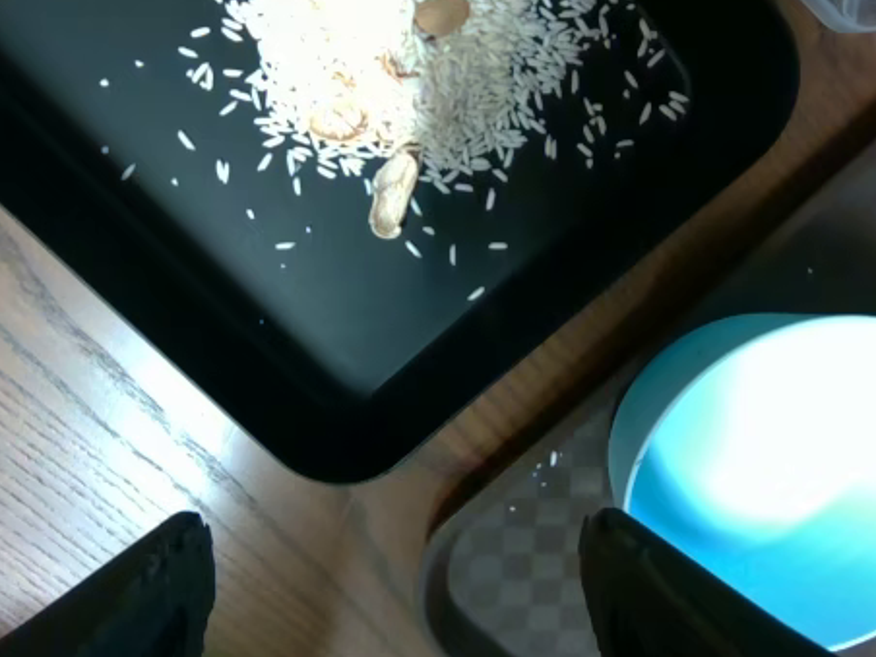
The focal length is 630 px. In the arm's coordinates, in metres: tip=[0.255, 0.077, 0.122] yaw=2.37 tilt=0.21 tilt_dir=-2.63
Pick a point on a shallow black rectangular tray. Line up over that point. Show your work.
Shallow black rectangular tray: pixel (156, 223)
Going straight down, the gripper lands at: (367, 323)
Error right in the picture: about -0.070 m
Error up in the picture: about 0.035 m
Picture right, in the arm's axes = (cos(yaw), sin(yaw)) = (cos(2.37), sin(2.37)) = (-0.717, 0.697)
Picture up, in the arm's axes = (-sin(yaw), cos(yaw)) = (-0.697, -0.717)
Move = error right * picture right + error up * picture up = -0.070 * (-0.717, 0.697) + 0.035 * (-0.697, -0.717) = (0.026, -0.074) m
Goal = tip + move = (0.255, 0.077) + (0.026, -0.074) = (0.281, 0.003) m
Length of the move = sqrt(0.026^2 + (-0.074)^2) = 0.078 m
Lined up before the move (within 0.02 m)? 0.078 >= 0.02, so no
